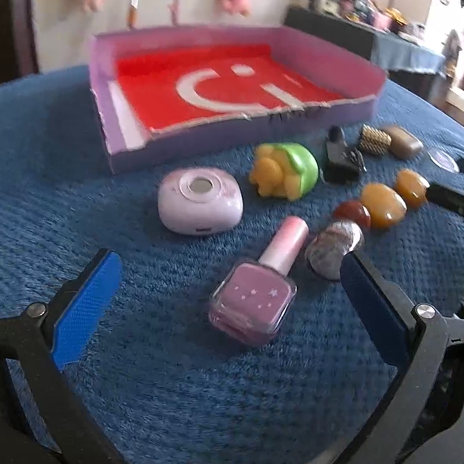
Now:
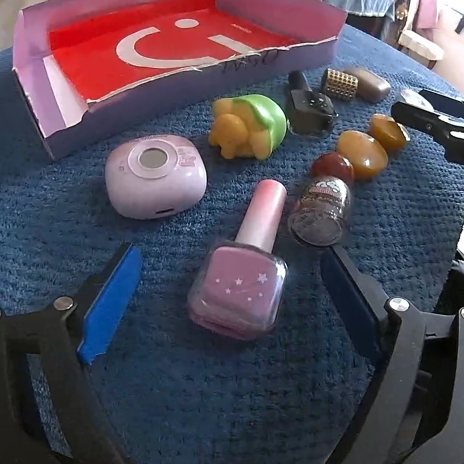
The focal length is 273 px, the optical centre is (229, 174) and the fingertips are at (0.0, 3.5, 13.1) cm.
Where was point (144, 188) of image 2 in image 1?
[189, 208]
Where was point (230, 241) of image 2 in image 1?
[252, 261]
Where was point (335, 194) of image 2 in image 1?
[347, 235]
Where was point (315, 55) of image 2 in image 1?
[354, 113]
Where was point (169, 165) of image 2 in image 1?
[213, 193]
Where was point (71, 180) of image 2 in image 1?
[126, 193]
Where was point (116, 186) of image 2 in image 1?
[166, 203]
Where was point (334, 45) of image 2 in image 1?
[374, 104]
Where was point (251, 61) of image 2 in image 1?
[295, 114]
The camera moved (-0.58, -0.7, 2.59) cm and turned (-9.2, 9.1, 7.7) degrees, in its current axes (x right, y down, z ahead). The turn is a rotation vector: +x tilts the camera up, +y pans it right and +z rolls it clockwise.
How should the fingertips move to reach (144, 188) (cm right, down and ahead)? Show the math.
Same point in image 1: (189, 208)
Lens distortion: small
Without the rotation = (189, 208) rotated by (9.2, -9.1, -7.7) degrees = (146, 173)
Shift in y = 173 − 188 = -15 px
Pixels from centre = 173 − 174 = -1 px
Depth = (focal length × move down − pixels from centre × move ahead) / shift = (273 × (-0.7) − (-1) × 2.59) / (-15) = (-191.1 − (-2.59)) / (-15) = -188.51 / (-15) = 12.6 cm
Right of the camera = (x − centre x) × depth / focal length = (144 − 229) × 12.6 / 273 = -3.9 cm
Down from the camera = (y − centre y) × depth / focal length = (188 − 174) × 12.6 / 273 = 0.6 cm
From the fingertips = (right, down, depth) − fingertips = (-3.9, 0.6, 12.6) − (0.0, 3.5, 13.1) = (-3.9, -2.9, -0.5) cm
Between the fingers? no
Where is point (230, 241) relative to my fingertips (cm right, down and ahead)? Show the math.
Same point in image 1: (252, 261)
Lens distortion: small
Without the rotation = (252, 261) rotated by (9.2, -9.1, -7.7) degrees = (217, 214)
Shift in y = 214 − 241 = -27 px
Pixels from centre = 214 − 174 = 40 px
Depth = (focal length × move down − pixels from centre × move ahead) / shift = (273 × (-0.7) − 40 × 2.59) / (-27) = (-191.1 − 103.6) / (-27) = -294.7 / (-27) = 10.9 cm
Right of the camera = (x − centre x) × depth / focal length = (230 − 229) × 10.9 / 273 = 0.0 cm
Down from the camera = (y − centre y) × depth / focal length = (241 − 174) × 10.9 / 273 = 2.7 cm
From the fingertips = (right, down, depth) − fingertips = (0.0, 2.7, 10.9) − (0.0, 3.5, 13.1) = (0.0, -0.8, -2.2) cm
Between the fingers? maybe
